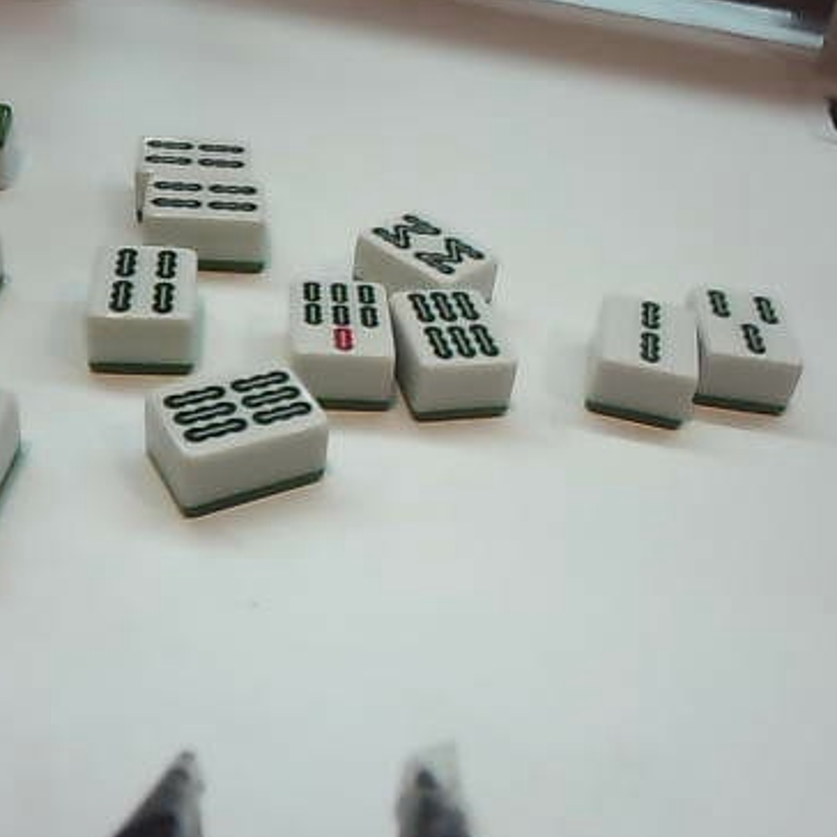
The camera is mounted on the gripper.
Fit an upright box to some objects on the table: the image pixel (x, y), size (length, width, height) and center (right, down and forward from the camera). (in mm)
1. white mahjong tile: [214, 442]; [46, 32, 22]; [-53, 8, 295] mm

